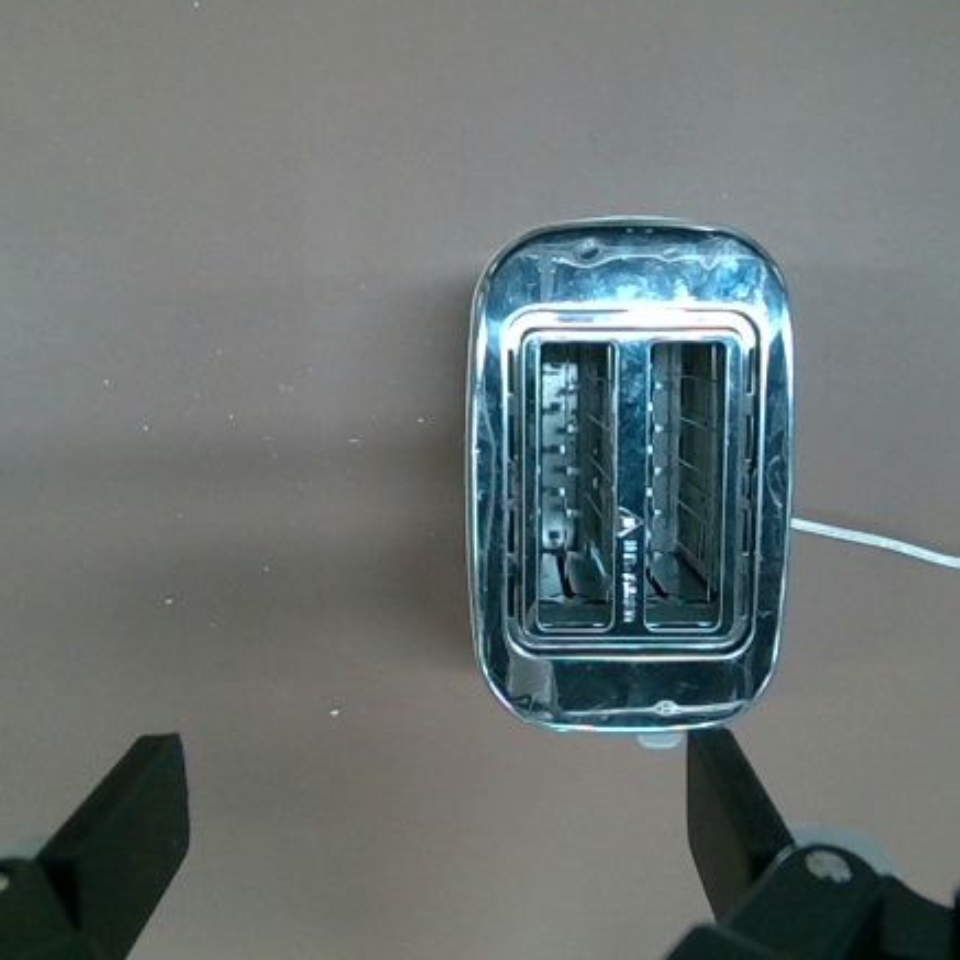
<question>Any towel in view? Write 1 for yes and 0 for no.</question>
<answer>0</answer>
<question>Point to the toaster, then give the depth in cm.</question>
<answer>(631, 501), 41 centimetres</answer>
